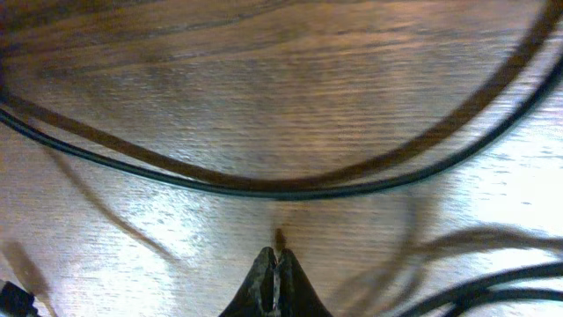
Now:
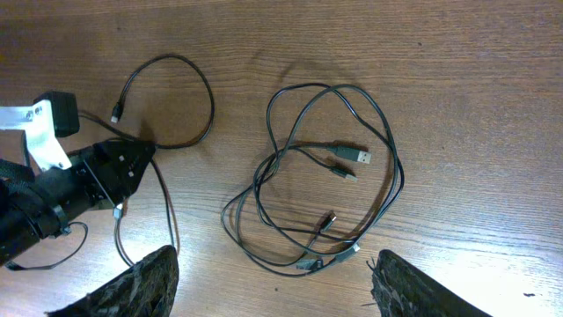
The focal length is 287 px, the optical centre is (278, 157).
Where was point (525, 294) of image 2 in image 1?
out of view
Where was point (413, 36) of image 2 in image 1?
out of view
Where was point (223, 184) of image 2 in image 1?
out of view
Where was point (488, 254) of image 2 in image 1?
out of view
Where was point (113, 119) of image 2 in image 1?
out of view
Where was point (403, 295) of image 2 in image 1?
on the gripper
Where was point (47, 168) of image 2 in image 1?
out of view
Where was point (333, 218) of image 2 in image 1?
out of view
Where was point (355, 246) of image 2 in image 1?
out of view
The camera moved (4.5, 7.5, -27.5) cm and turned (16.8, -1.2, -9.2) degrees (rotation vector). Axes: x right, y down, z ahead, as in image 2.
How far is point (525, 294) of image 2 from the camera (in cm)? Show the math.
Match in image 1: out of view, so can't triangulate
Depth ≈ 30.5 cm
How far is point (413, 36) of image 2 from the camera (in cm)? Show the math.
Match in image 1: out of view, so can't triangulate
Depth ≈ 29.4 cm
